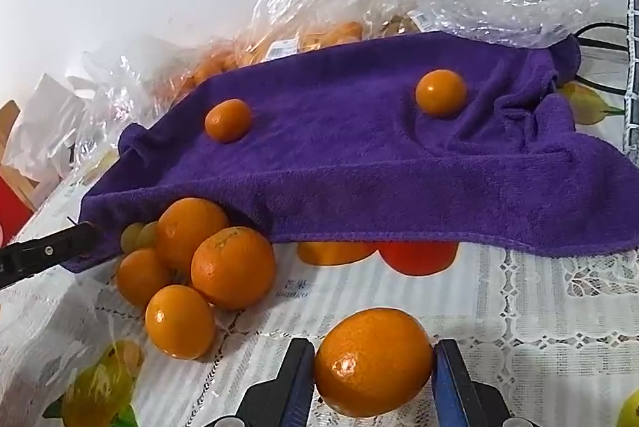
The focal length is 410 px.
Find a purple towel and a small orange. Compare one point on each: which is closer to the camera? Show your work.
Purple towel: at (319, 143), depth ~ 27.6 cm
Small orange: at (374, 362), depth ~ 10.4 cm
Depths: 10.4 < 27.6
Closer: small orange
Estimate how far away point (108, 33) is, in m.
0.540
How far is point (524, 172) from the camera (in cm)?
15.5
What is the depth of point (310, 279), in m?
0.193
